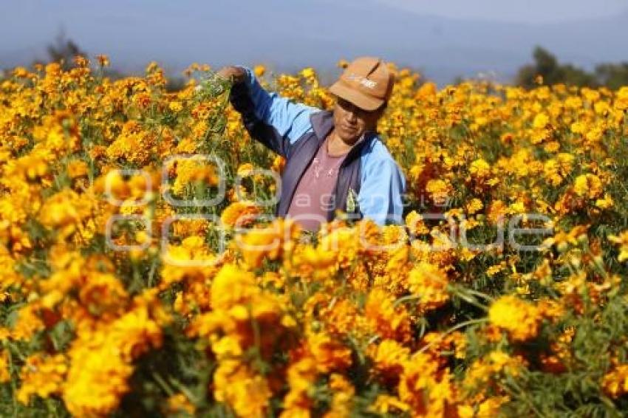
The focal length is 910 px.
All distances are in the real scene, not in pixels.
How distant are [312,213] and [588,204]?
4.03 feet

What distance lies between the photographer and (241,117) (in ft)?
15.4

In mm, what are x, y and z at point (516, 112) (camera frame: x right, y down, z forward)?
(1692, -804, 7566)

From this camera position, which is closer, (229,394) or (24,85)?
(229,394)

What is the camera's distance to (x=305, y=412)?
219 cm

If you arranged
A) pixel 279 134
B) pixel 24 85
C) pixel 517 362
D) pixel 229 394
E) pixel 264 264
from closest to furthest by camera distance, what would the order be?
pixel 229 394 → pixel 517 362 → pixel 264 264 → pixel 279 134 → pixel 24 85

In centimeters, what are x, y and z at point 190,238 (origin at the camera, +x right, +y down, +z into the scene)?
(-37, 9, 272)

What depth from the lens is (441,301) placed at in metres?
2.82

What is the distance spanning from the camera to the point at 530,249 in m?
4.14

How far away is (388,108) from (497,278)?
3939 mm

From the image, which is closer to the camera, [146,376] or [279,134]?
[146,376]

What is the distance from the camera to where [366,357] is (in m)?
2.60

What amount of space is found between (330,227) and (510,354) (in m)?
0.65

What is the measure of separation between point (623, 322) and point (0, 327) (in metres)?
1.94

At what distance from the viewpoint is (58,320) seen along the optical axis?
2.43 metres

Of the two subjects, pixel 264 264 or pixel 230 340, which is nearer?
pixel 230 340

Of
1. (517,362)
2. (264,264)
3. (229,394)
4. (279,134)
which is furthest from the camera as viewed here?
(279,134)

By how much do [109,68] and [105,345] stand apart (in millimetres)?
4421

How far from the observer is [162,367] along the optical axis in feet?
7.44

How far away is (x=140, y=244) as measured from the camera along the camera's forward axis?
8.28 feet

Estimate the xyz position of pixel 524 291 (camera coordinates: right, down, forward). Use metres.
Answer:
(0.74, 0.29, 3.20)

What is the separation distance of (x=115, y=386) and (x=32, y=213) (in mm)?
657

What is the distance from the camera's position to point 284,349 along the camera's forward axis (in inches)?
95.3
